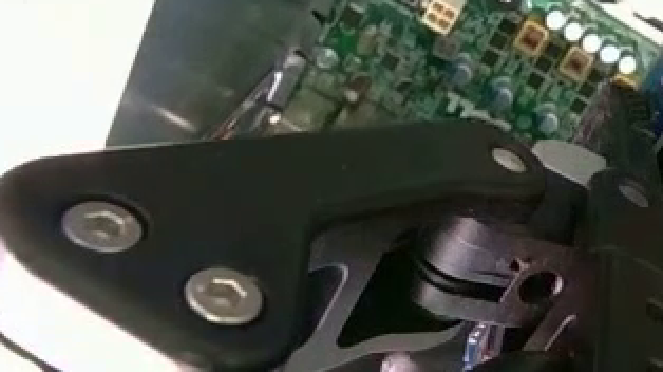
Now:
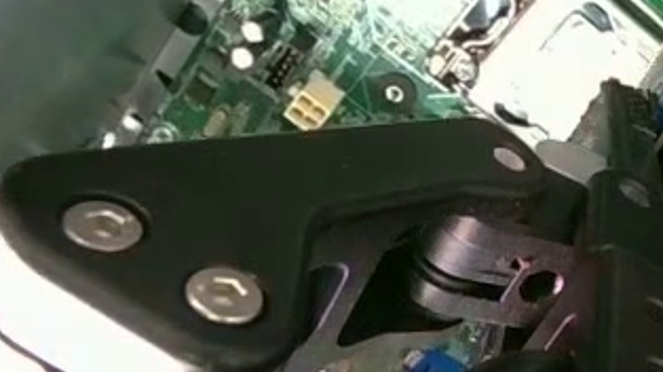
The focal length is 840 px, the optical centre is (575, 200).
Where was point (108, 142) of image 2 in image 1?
[274, 80]
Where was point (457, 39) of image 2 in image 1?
out of view
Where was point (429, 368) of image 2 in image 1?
hidden
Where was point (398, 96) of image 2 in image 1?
out of view
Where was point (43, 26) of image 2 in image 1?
out of view
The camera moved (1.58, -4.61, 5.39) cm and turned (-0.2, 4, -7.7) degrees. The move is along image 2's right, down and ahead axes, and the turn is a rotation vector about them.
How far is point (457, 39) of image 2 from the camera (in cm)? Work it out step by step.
Match in image 1: out of view, so can't triangulate
Estimated depth ≈ 22.0 cm
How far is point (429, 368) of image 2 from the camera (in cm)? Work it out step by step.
Match in image 1: hidden, so can't triangulate
Estimated depth ≈ 27.3 cm
